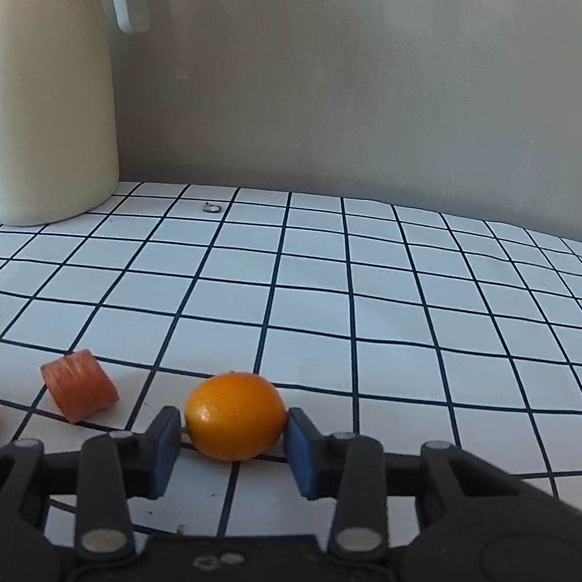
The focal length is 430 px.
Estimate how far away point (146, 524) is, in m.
0.138
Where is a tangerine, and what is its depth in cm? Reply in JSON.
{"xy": [235, 413], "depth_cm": 13.0}
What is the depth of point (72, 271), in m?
0.269
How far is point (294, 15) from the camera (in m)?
0.304
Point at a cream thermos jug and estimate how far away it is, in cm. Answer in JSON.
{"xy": [35, 60], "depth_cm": 24.7}
